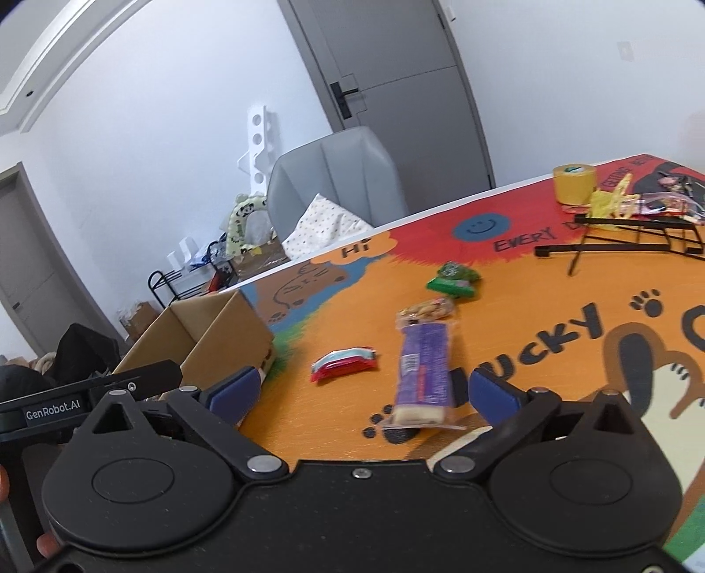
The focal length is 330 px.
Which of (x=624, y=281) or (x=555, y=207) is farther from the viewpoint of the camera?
(x=555, y=207)

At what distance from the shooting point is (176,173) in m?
1.84

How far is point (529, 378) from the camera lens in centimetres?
25.1

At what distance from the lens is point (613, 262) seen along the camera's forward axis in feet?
1.02

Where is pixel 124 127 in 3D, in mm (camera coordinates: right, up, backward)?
(-1635, 1123, -1614)

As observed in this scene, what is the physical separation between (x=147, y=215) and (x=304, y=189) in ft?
5.25

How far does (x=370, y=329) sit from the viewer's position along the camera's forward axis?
1.273 ft

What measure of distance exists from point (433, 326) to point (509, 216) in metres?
0.29

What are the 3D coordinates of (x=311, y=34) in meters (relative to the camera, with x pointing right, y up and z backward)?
(-0.293, 1.482, -1.462)

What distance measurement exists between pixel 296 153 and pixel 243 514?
122.4cm

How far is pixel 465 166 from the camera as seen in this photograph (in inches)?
76.13

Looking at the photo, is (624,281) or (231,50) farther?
(231,50)

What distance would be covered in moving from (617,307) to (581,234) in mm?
156

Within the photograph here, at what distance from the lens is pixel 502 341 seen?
29.7 centimetres

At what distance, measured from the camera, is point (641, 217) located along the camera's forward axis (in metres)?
0.34

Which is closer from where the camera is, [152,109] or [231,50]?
[231,50]

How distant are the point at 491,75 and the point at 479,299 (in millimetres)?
1534

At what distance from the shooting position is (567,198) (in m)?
0.44

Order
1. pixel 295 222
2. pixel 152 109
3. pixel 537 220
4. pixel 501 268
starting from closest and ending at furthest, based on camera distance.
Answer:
pixel 501 268 < pixel 537 220 < pixel 295 222 < pixel 152 109

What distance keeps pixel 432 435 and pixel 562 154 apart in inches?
48.61

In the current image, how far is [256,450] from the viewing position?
61 millimetres

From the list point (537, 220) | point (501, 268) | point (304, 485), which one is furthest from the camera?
point (537, 220)

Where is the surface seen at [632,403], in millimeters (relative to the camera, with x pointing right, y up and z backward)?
(214, -89, -184)
